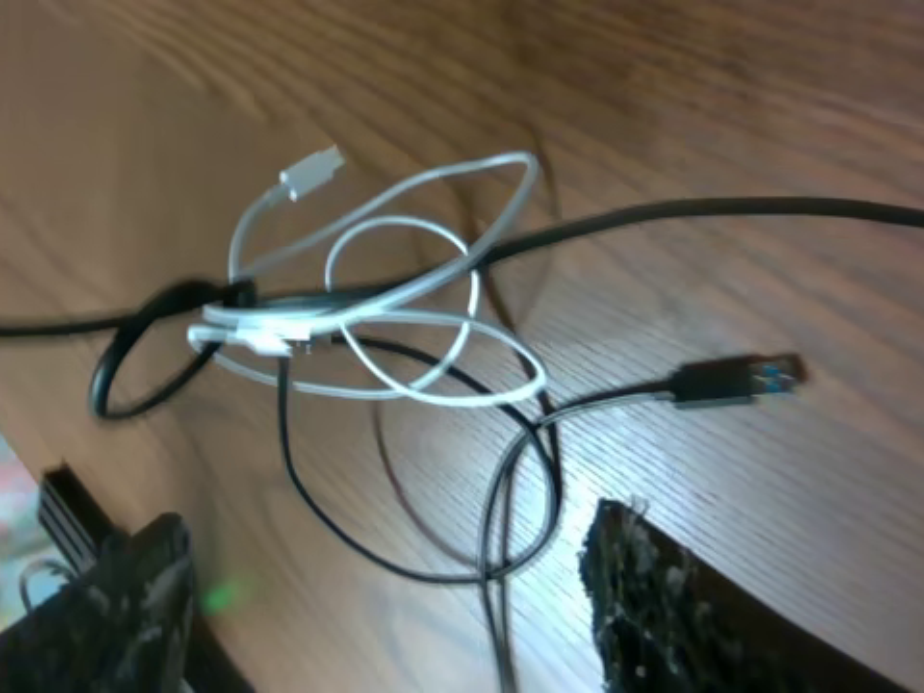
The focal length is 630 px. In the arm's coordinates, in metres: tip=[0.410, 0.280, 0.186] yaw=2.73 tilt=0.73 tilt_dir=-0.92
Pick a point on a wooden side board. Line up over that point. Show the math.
Wooden side board: pixel (135, 106)
Going straight down, the gripper lands at: (670, 396)
Gap right in the image ≈ -0.361 m
Gap up in the image ≈ 0.167 m
Image right, in the arm's axes = (cos(yaw), sin(yaw)) = (cos(2.73), sin(2.73)) = (-0.916, 0.400)
Image up, in the arm's axes = (-sin(yaw), cos(yaw)) = (-0.400, -0.916)
Move = gap right · image right + gap up · image up = -0.361 · (-0.916, 0.400) + 0.167 · (-0.400, -0.916) = (0.264, -0.297) m
Goal = tip + move = (0.410, 0.280) + (0.264, -0.297) = (0.674, -0.017) m
Distance to move = √(0.264² + (-0.297)²) = 0.397 m
Lined up to begin with (within 0.02 m)? 0.397 ≥ 0.02, so no
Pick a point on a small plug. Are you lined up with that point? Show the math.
Small plug: pixel (726, 382)
Going straight down, the gripper lands at: (670, 396)
Gap right in the image ≈ 0.019 m
Gap up in the image ≈ 0.008 m
Image right, in the arm's axes = (cos(yaw), sin(yaw)) = (cos(2.73), sin(2.73)) = (-0.916, 0.400)
Image up, in the arm's axes = (-sin(yaw), cos(yaw)) = (-0.400, -0.916)
Move = gap right · image right + gap up · image up = 0.019 · (-0.916, 0.400) + 0.008 · (-0.400, -0.916) = (-0.021, 0.000) m
Goal = tip + move = (0.410, 0.280) + (-0.021, 0.000) = (0.389, 0.280) m
Distance to move = √((-0.021)² + 0.000²) = 0.021 m
Lined up (within 0.02 m)? 0.021 ≥ 0.02, so no
